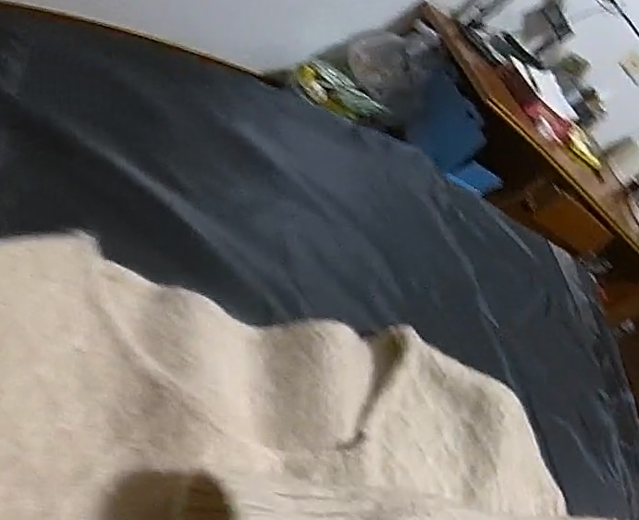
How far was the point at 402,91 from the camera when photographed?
1.59 meters

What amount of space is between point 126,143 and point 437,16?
1508 mm

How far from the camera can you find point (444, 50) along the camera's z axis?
4.912ft

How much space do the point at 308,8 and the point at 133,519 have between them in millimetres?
1550

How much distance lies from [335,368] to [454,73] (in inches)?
56.95

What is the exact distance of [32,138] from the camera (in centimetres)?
22.5

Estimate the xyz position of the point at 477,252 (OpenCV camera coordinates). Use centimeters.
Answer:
(12.3, -1.1, 43.5)

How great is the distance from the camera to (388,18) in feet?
5.18

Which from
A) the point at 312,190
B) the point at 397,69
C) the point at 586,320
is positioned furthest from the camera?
the point at 397,69

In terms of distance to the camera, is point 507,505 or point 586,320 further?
point 586,320

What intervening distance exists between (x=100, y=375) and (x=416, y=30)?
61.91 inches

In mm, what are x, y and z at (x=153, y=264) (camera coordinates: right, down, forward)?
(-67, 0, 226)

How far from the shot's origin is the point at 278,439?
0.674ft

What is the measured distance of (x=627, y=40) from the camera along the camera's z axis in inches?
67.95

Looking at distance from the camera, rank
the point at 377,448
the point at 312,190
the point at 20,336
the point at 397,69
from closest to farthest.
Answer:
the point at 20,336, the point at 377,448, the point at 312,190, the point at 397,69

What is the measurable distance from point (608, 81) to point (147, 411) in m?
2.22

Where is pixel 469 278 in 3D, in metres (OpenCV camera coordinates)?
(0.107, 0.009, 0.400)

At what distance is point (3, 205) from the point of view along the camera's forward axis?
0.645ft

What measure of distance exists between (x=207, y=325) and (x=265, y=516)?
0.08m

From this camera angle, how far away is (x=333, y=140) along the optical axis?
0.38 m

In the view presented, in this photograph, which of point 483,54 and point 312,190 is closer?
point 312,190

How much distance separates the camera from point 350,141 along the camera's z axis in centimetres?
39.9
